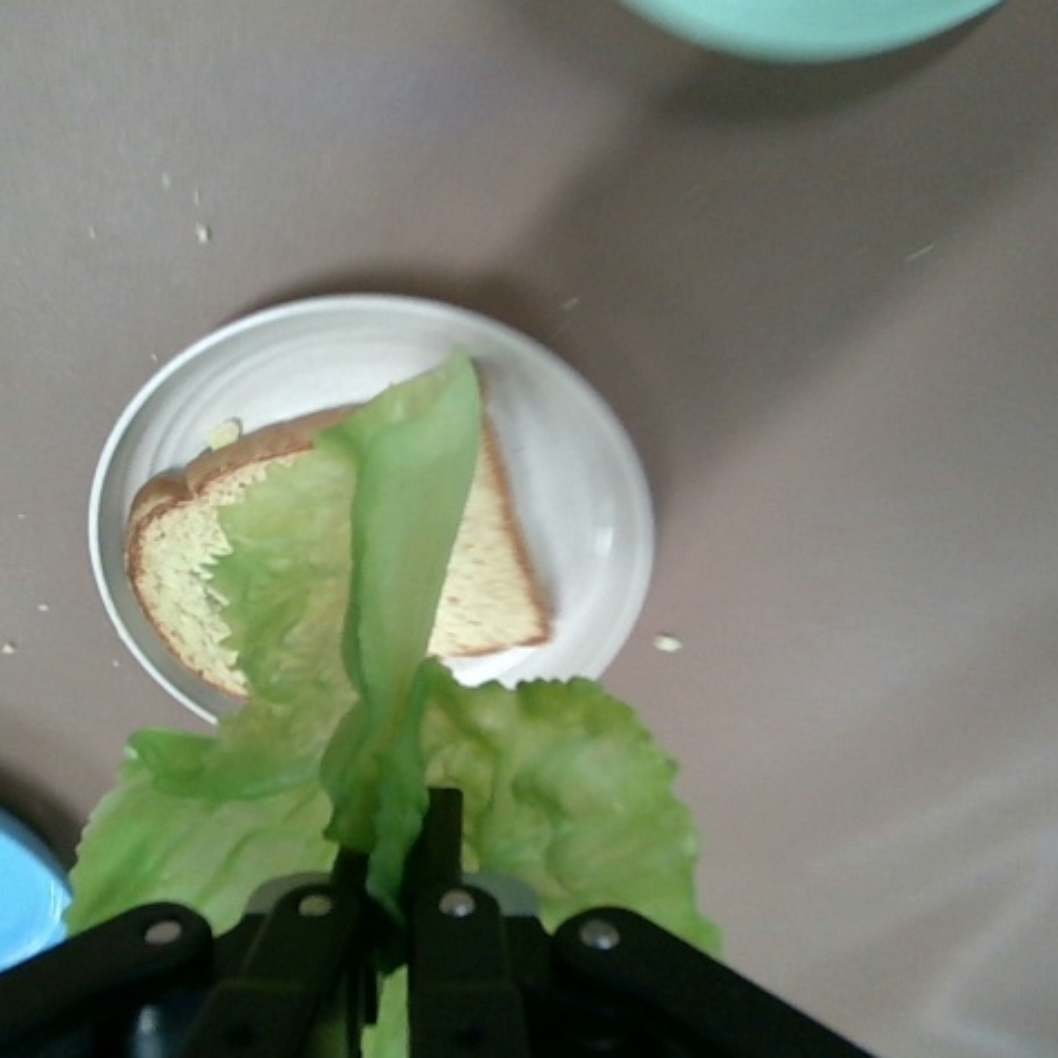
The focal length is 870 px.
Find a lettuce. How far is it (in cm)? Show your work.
Position in the image: (399, 571)
Opposite edges: (393, 909), (412, 382)
Apparent size = √((412 − 393)² + (909 − 382)²) = 527 px
Physical size ≈ 9.5 cm
Distance from the camera = focal length × physical size / apparent size = 870 × 9.5 / 527 = 15.7 cm
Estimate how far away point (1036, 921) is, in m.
0.48
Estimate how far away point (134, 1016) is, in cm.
10.2
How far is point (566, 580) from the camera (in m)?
0.34
